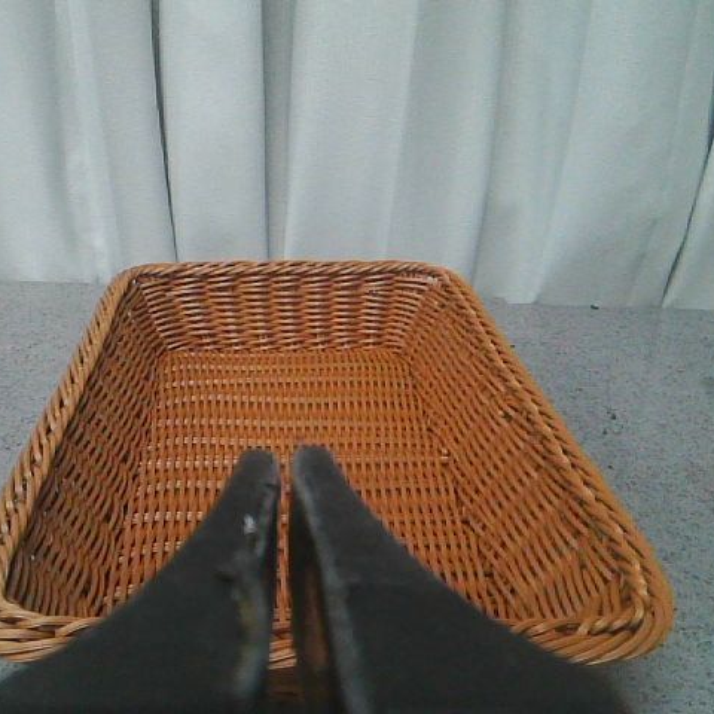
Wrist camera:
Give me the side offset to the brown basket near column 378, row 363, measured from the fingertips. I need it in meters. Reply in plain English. Laterally, the brown basket near column 378, row 363 lies away from the gripper tips by 0.071 m to the right.
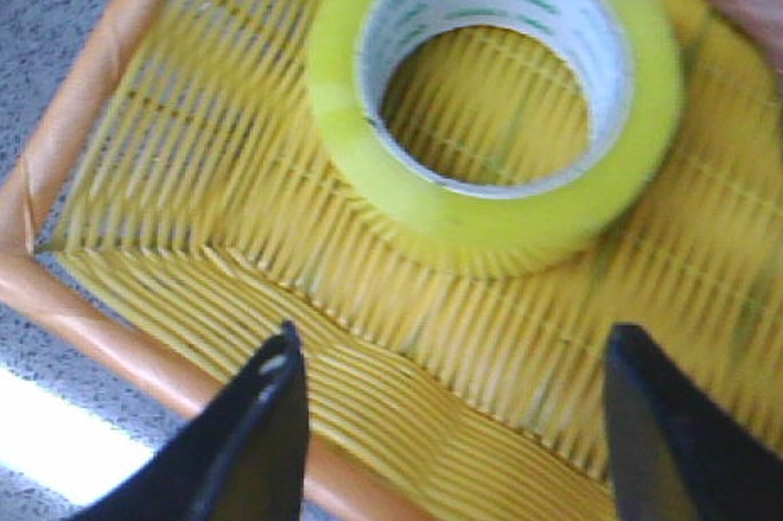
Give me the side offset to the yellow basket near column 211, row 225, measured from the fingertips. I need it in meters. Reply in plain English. Laterally, the yellow basket near column 211, row 225 lies away from the gripper tips by 0.075 m to the left.
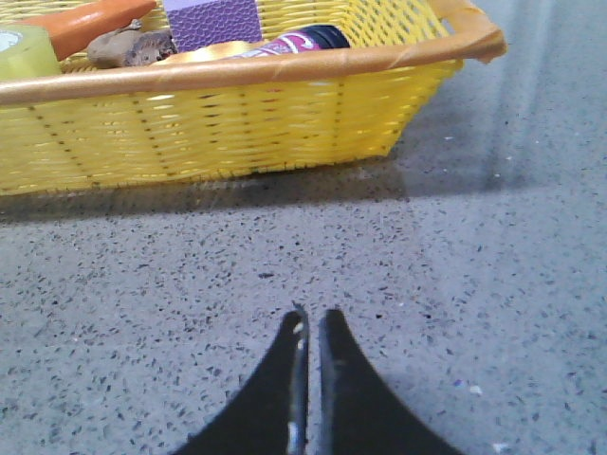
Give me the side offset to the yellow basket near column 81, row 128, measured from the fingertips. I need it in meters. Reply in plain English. Laterally, the yellow basket near column 81, row 128 lies away from the gripper tips by 0.093 m to the left.
